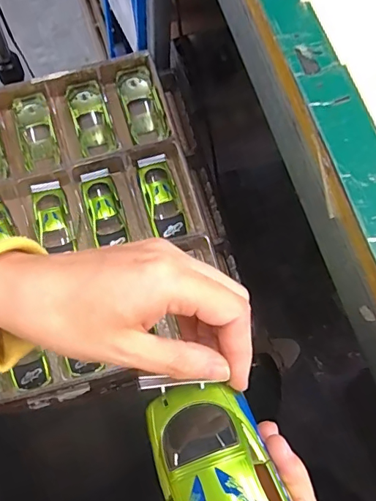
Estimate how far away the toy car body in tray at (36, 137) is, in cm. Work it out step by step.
Opposite edges: (27, 95), (45, 170)
True size ≈ 11.8 cm
Size in the image = sqrt((45 - 27)^2 + (170 - 95)^2) = 77 px
Focal length ≈ 460 px
Depth = focal length * true size / size in the image = 460 * 11.8 / 77 = 70.5 cm
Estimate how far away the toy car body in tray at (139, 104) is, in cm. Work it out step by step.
Opposite edges: (131, 69), (153, 141)
True size ≈ 11.5 cm
Size in the image = sqrt((153 - 131)^2 + (141 - 69)^2) = 75 px
Depth = focal length * true size / size in the image = 460 * 11.5 / 75 = 70.5 cm
